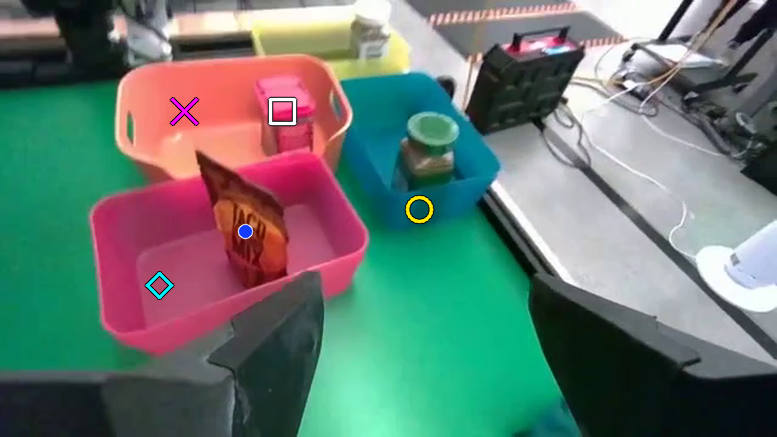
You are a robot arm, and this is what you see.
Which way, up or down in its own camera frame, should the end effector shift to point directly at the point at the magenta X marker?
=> Up, in the image.
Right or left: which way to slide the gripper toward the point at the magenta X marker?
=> Left, as far as I can tell.
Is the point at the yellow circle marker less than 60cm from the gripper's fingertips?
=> yes
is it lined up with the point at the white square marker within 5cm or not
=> no
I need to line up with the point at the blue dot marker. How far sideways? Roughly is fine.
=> Looks like 12cm left.
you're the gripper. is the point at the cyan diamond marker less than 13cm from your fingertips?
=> no
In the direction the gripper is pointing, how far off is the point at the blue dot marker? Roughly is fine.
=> I'd say 18cm.
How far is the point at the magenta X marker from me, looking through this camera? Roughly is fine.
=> The depth is 44cm.
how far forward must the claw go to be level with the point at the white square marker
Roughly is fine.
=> 29cm from the fingertips.
